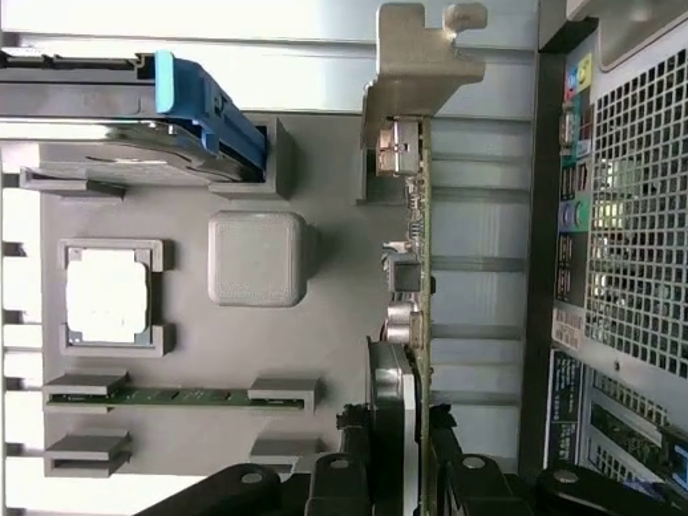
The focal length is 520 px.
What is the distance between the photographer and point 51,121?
0.497 ft

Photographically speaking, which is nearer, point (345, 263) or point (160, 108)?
point (160, 108)

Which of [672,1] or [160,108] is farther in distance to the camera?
[672,1]

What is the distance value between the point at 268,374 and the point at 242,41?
0.634 ft

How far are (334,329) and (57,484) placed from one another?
19.6cm

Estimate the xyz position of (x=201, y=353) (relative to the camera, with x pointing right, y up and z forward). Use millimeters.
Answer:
(-83, -56, 306)

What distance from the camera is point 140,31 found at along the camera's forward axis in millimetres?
307

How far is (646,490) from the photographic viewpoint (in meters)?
0.182

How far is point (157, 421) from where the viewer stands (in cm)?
30.9

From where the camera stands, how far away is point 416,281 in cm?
15.0

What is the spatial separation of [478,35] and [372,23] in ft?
0.200

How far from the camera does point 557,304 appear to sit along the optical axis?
0.907 ft

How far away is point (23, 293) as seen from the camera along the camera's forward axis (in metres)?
0.317

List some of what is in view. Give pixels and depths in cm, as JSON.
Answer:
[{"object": "gpu", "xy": [411, 276], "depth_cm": 15.1}]

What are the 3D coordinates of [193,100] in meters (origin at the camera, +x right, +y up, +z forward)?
(-0.042, 0.044, 0.147)

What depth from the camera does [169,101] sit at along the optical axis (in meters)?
0.138

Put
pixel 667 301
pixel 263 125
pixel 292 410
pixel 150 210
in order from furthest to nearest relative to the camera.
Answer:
pixel 150 210, pixel 292 410, pixel 263 125, pixel 667 301

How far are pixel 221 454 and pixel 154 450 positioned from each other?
39 mm
